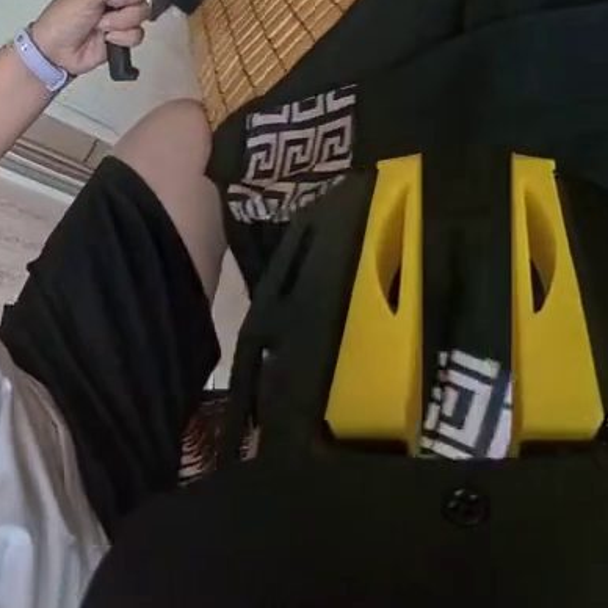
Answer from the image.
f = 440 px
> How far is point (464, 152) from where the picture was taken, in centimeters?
22.7 centimeters
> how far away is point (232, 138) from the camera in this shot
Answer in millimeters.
392 millimeters
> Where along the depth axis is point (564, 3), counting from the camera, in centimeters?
18.5 centimeters
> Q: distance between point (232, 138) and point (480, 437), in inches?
12.6 inches
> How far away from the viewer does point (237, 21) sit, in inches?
18.4 inches
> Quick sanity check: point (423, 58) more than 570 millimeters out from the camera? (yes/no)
no
